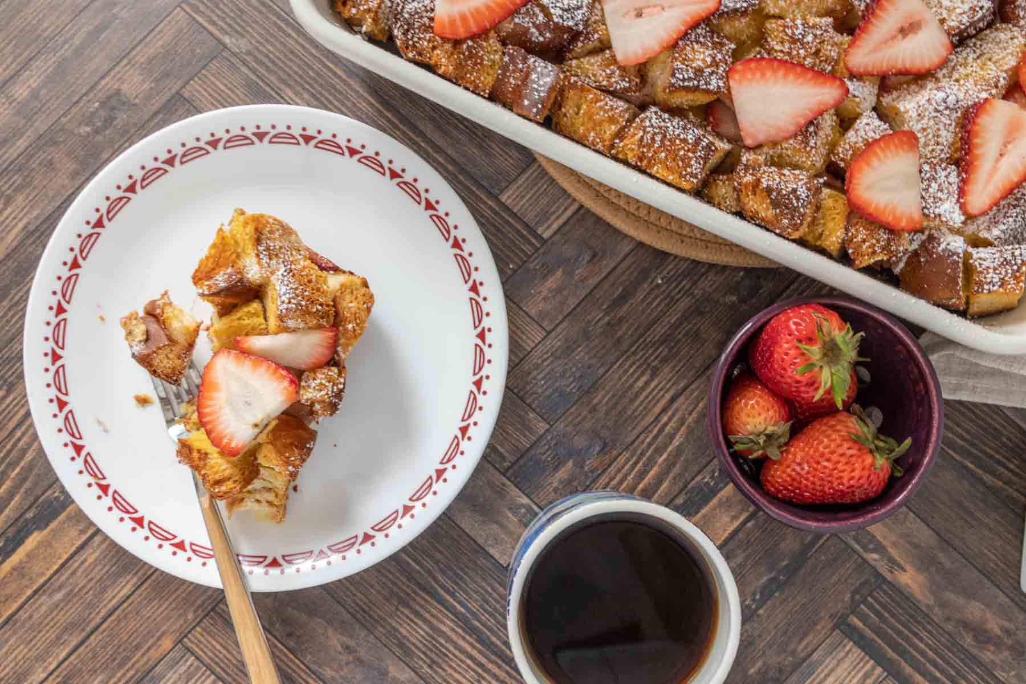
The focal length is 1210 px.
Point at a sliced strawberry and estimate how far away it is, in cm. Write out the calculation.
Pixel: (780, 97)
Endpoints: (733, 102), (846, 89)
Apparent span = √((846 - 733)² + (102 - 89)²) = 114 px
Real span ≈ 4.6 cm
Depth = focal length × real span / apparent span = 1210 × 4.6 / 114 = 48.8 cm
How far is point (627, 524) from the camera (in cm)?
53.9
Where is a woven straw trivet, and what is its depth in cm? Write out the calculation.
Pixel: (651, 222)
Endpoints: (534, 156), (779, 267)
Apparent span = √((779 - 534)² + (267 - 156)²) = 269 px
Real span ≈ 12.1 cm
Depth = focal length × real span / apparent span = 1210 × 12.1 / 269 = 54.4 cm
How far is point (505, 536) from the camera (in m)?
0.588
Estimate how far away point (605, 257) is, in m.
0.584
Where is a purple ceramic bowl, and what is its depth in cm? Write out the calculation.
Pixel: (883, 391)
Endpoints: (744, 493), (924, 356)
Apparent span = √((924 - 744)² + (493 - 356)²) = 226 px
Real span ≈ 9.8 cm
Depth = focal length × real span / apparent span = 1210 × 9.8 / 226 = 52.5 cm
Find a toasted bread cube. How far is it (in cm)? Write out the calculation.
Pixel: (671, 147)
Endpoints: (621, 135), (721, 159)
Apparent span = √((721 - 621)² + (159 - 135)²) = 103 px
Real span ≈ 4.2 cm
Depth = focal length × real span / apparent span = 1210 × 4.2 / 103 = 49.3 cm
